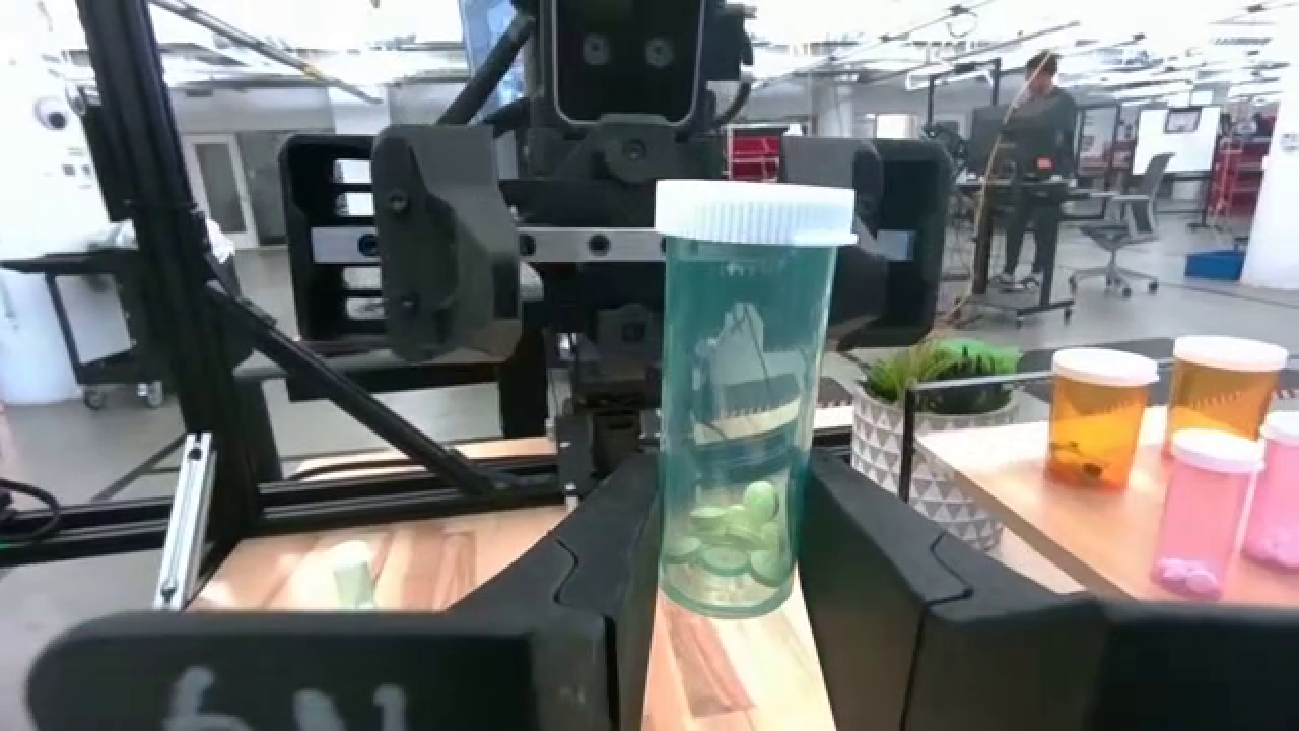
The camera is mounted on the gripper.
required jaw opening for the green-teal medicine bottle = 0.9 in.
